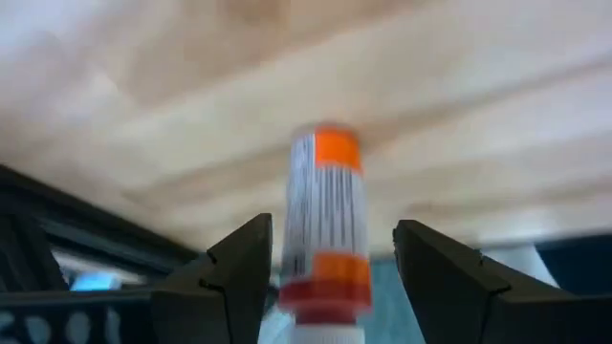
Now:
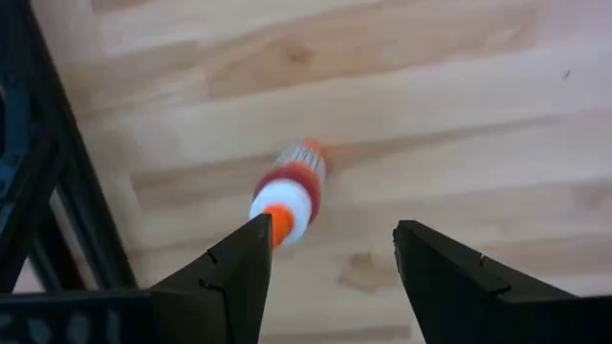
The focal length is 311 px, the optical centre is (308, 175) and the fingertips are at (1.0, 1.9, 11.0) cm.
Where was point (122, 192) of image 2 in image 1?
[123, 204]
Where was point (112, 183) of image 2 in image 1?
[109, 201]
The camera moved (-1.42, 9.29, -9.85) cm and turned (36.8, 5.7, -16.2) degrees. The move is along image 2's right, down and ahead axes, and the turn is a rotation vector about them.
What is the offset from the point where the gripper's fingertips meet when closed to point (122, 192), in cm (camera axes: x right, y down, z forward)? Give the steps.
Same point in image 1: (123, 204)
Lens distortion: small
With the camera's turn undone = (123, 204) rotated by (-36.8, -5.7, 16.2) degrees = (-16, 375)
Disparity in y = 375 - 192 = 183 px
Pixels from centre = 375 - 175 = 200 px
Depth = (focal length * move down - pixels from centre * move ahead) / disparity = (311 * 9.29 - 200 * (-9.85)) / 183 = (2889.19 - (-1970)) / 183 = 4859.19 / 183 = 26.6 cm
Right of the camera ~ -16.1 cm
Down from the camera ~ 1.5 cm
Offset = (right, down, depth) - fingertips = (-16.1, 1.5, 26.6) - (1.0, 1.9, 11.0) = (-17.1, -0.4, 15.6) cm
Between the fingers? no
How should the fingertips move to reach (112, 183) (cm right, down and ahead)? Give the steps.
Same point in image 1: (109, 201)
Lens distortion: small
With the camera's turn undone = (109, 201) rotated by (-36.8, -5.7, 16.2) degrees = (-30, 365)
Disparity in y = 365 - 183 = 182 px
Pixels from centre = 365 - 175 = 190 px
Depth = (focal length * move down - pixels from centre * move ahead) / disparity = (311 * 9.29 - 190 * (-9.85)) / 182 = (2889.19 - (-1871.5)) / 182 = 4760.69 / 182 = 26.2 cm
Right of the camera ~ -16.7 cm
Down from the camera ~ 0.8 cm
Offset = (right, down, depth) - fingertips = (-16.7, 0.8, 26.2) - (1.0, 1.9, 11.0) = (-17.7, -1.1, 15.2) cm
Between the fingers? no
